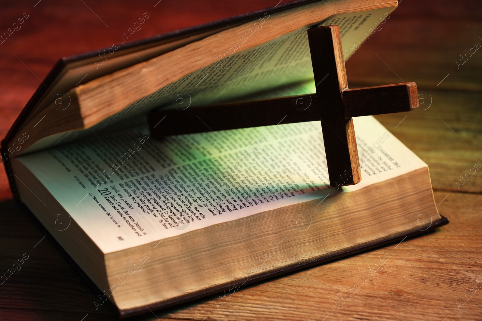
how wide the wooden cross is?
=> approx. 9.7 cm
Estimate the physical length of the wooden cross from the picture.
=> approx. 16.5 cm
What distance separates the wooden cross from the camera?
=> approx. 44.2 cm
